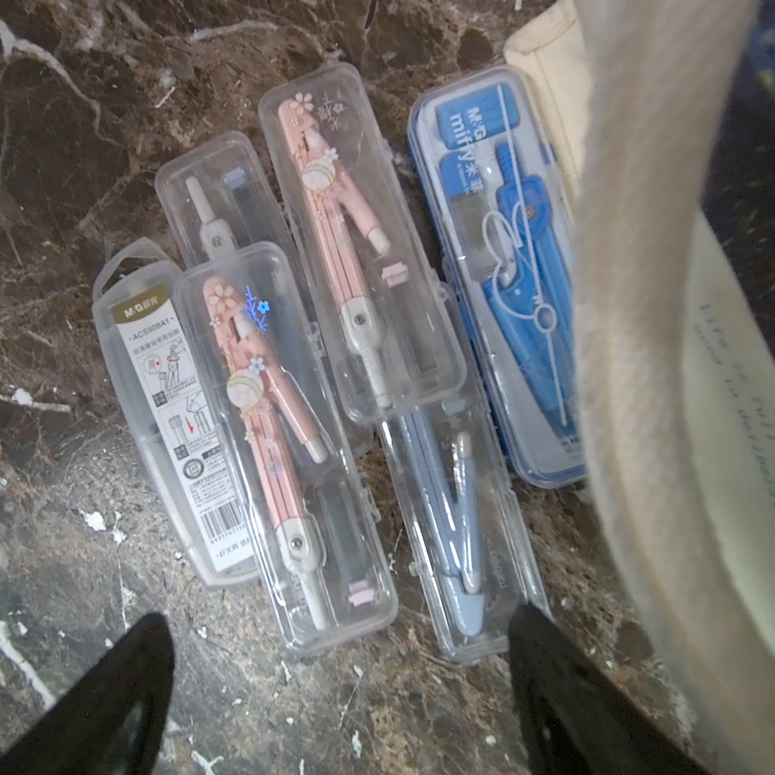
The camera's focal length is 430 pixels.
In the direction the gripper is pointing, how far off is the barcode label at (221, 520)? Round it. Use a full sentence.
The approach depth from the fingertips to the barcode label at (221, 520) is about 7 cm.

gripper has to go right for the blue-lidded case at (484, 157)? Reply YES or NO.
YES.

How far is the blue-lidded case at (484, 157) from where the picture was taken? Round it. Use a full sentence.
The blue-lidded case at (484, 157) lies at roughly 18 cm from the camera.

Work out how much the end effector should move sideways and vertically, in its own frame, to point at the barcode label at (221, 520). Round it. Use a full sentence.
The sideways and vertical offset from the gripper's axis to the barcode label at (221, 520) is 5 cm to the left and 4 cm down.

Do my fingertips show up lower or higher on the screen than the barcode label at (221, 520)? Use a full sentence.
The fingertips are lower in the photo.

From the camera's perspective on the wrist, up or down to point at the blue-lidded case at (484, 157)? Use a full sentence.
To point straight at the blue-lidded case at (484, 157), the robot's hand shifts in its camera picture up.

